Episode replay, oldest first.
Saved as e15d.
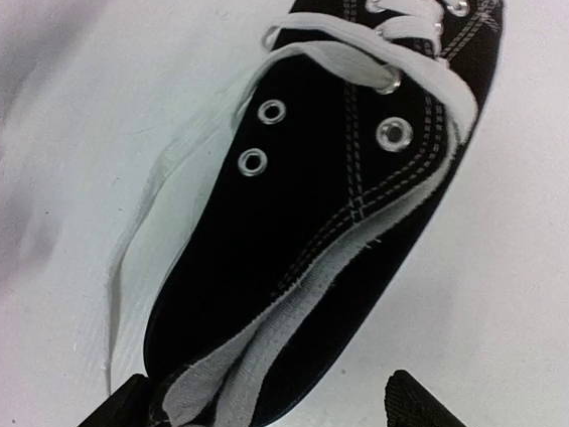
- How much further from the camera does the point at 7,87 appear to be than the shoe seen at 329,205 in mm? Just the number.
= 54
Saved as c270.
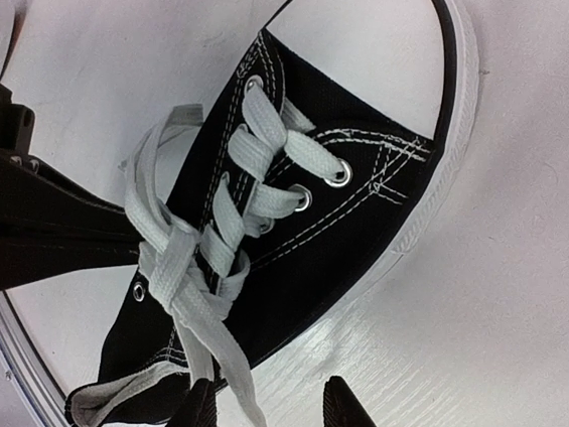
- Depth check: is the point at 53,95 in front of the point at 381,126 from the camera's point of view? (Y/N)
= N
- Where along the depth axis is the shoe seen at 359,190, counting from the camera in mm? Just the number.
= 104
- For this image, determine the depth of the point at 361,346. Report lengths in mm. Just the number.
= 139
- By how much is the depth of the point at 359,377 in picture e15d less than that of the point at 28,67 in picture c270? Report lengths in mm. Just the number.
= 121
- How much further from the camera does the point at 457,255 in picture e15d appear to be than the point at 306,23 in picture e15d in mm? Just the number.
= 29
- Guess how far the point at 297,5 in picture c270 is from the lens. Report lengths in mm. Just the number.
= 103
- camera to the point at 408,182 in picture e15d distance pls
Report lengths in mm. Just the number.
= 84
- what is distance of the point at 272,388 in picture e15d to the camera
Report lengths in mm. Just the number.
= 92
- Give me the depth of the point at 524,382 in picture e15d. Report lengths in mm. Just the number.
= 124
